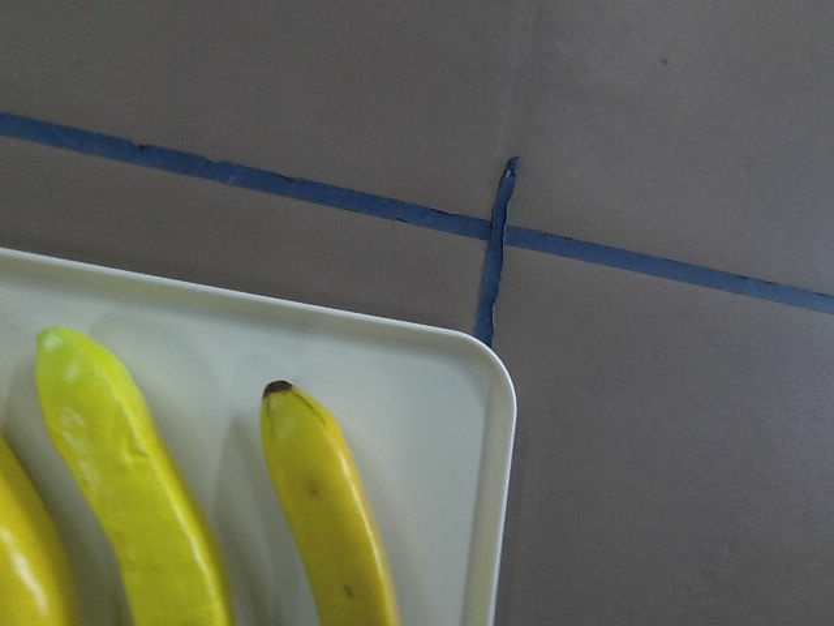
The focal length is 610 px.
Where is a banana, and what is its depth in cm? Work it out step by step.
Position in the image: (317, 483)
Opposite edges: (287, 520), (364, 493)
Size in pixels = sqrt((364 - 287)**2 + (520 - 493)**2) = 82 px
Physical size ~ 3.1 cm
Distance = focal length * physical size / size in pixels = 610 * 3.1 / 82 = 23.1 cm
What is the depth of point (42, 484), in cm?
24.7
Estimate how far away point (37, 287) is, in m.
0.25
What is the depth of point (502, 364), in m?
0.27
